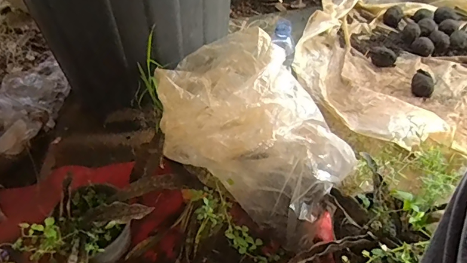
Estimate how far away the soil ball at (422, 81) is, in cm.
95.7
